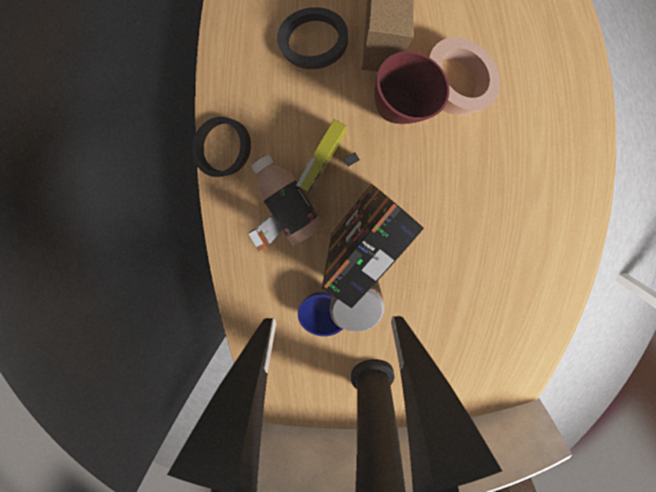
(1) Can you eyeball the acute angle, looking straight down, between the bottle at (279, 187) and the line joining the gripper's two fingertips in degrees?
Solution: 59
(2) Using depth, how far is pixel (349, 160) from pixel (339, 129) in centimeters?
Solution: 4.1
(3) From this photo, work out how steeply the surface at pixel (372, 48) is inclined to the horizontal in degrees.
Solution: 90
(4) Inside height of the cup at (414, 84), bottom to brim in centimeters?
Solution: 10.5
